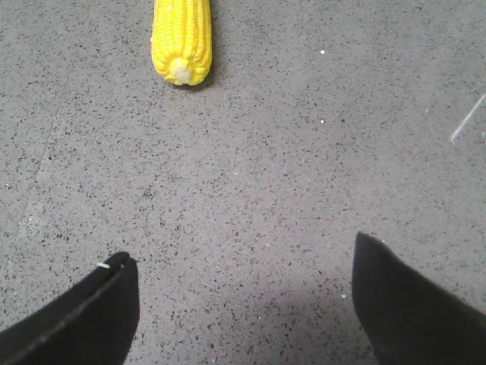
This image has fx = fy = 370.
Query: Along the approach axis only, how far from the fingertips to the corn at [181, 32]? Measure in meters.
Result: About 0.219 meters.
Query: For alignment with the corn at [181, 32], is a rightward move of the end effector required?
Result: no
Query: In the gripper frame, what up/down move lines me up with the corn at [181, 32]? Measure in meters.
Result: 0.071 meters up.
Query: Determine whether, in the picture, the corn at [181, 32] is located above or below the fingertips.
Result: Above.
